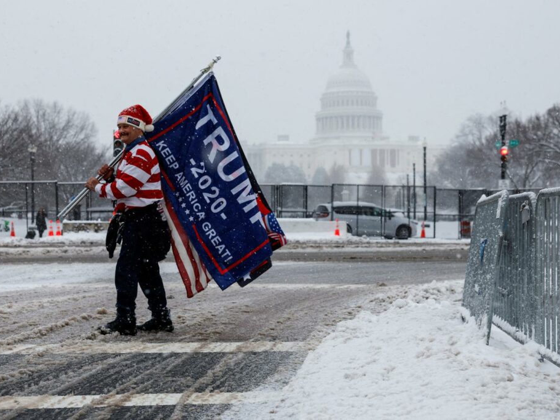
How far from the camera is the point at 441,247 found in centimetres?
2094

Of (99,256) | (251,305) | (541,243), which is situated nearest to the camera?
(541,243)

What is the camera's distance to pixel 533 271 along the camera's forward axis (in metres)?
5.34

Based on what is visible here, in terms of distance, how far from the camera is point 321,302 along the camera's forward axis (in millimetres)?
8452

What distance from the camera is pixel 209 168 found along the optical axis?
6571 millimetres

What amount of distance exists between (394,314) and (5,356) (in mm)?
3392

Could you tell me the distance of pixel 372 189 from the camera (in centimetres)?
3173

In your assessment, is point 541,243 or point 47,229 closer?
point 541,243

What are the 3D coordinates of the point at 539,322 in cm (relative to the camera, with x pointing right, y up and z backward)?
(167, -72, -520)

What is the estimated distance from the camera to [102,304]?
801cm

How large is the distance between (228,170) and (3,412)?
299cm

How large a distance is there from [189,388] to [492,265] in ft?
8.23

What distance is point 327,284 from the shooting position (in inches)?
411

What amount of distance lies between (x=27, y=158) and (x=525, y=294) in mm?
41825

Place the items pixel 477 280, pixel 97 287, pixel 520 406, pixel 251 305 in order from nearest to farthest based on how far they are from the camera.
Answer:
pixel 520 406 < pixel 477 280 < pixel 251 305 < pixel 97 287

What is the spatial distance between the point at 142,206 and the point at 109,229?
355 millimetres

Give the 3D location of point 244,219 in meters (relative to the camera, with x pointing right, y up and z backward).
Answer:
(-0.29, -0.08, -6.61)

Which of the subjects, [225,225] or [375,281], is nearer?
[225,225]

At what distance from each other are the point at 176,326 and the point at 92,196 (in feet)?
91.7

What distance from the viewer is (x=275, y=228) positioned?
6.82 m

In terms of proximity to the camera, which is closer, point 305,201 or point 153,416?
point 153,416

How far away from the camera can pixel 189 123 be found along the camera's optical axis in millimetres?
6607

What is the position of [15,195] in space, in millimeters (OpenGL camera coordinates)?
(-9001, 481, -27282)
